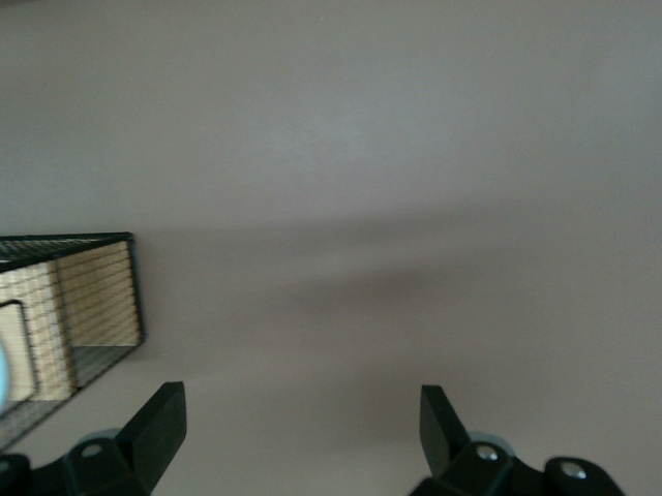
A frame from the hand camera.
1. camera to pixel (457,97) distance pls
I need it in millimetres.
Maybe 495 mm.
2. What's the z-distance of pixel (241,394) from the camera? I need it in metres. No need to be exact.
0.58 m from the camera.
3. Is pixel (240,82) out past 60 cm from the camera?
Nope.
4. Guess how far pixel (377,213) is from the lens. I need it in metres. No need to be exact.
0.52 m, roughly.
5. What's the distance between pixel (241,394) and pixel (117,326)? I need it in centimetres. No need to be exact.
That's roughly 20 cm.
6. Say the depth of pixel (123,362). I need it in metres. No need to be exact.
Its depth is about 0.58 m.
